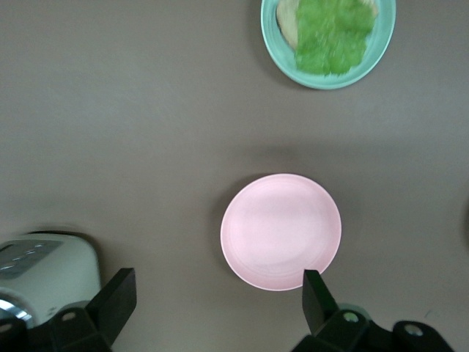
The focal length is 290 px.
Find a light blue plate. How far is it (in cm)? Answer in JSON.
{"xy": [282, 54], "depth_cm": 41.9}
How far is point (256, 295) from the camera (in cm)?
50.9
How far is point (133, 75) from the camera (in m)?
0.424
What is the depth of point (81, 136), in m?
0.436
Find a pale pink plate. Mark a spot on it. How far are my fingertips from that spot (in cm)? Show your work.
Where the fingertips would meet: pixel (218, 286), depth ≈ 16.4 cm
Pale pink plate: pixel (281, 225), depth ≈ 48.2 cm
Forward = object depth − fingertip depth = 48.2 − 16.4 = 31.8 cm
Right of the fingertips ≈ 8.5 cm
Down from the fingertips ≈ 1.6 cm
Straight-line distance = √(forward² + right² + down²) = √(31.8² + 8.5² + 1.6²) = 33.0 cm
